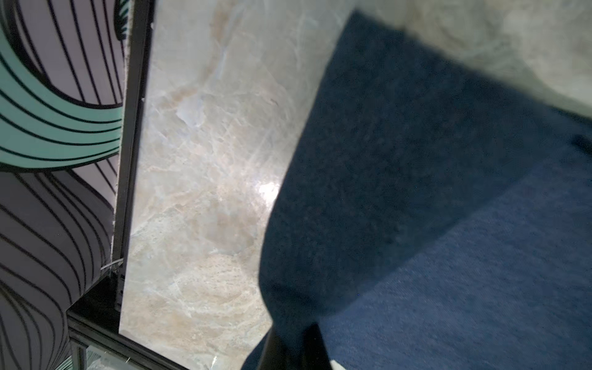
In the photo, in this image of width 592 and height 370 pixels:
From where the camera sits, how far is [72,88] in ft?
0.440

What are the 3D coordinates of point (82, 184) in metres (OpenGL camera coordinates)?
(-0.179, 0.005, -0.177)

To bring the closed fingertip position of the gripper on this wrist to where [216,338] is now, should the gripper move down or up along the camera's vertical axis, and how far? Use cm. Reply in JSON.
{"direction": "down", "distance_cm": 8.8}

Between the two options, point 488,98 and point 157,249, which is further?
point 157,249

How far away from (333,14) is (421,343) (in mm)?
175

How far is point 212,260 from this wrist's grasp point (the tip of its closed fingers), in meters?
0.088

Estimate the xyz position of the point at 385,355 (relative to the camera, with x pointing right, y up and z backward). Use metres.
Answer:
(0.063, -0.104, -0.139)

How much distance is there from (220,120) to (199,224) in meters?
0.072

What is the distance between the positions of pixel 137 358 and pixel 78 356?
0.127 meters

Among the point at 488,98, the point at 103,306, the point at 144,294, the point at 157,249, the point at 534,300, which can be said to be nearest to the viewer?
the point at 488,98

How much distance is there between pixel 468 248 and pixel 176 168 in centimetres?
16.6

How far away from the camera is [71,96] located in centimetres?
13.6

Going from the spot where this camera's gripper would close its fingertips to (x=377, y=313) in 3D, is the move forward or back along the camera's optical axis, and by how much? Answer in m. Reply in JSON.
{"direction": "forward", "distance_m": 0.035}

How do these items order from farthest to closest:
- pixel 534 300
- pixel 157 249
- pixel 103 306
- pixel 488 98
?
pixel 103 306, pixel 157 249, pixel 534 300, pixel 488 98

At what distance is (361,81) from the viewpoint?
8.9cm

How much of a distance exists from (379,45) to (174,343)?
0.308 m

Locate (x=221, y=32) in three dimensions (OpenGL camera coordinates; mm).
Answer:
(-31, 66, -92)

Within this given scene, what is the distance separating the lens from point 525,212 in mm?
92

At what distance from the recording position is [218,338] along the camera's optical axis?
207mm

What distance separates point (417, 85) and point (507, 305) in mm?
117

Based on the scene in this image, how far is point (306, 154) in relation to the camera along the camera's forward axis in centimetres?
10.8

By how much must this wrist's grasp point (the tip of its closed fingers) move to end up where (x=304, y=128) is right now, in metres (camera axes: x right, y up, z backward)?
(0.007, 0.080, -0.009)

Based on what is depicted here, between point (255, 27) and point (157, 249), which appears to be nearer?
point (255, 27)

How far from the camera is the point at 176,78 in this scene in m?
0.105

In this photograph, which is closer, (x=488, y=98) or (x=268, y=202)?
(x=488, y=98)

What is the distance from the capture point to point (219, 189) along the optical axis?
129mm

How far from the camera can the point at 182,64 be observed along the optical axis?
10.2 cm
